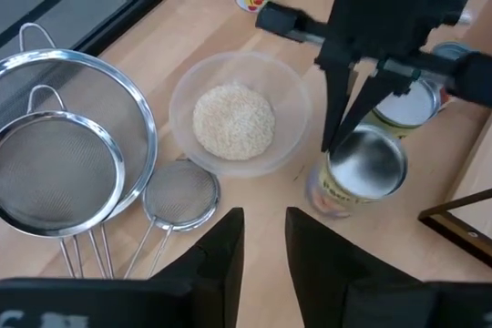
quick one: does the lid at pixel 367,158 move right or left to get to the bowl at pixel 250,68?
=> Left
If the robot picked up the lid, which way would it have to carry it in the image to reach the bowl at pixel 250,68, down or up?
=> Up
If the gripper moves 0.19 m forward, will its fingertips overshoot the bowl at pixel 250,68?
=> No
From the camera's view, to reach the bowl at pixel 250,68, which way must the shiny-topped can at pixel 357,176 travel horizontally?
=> Left
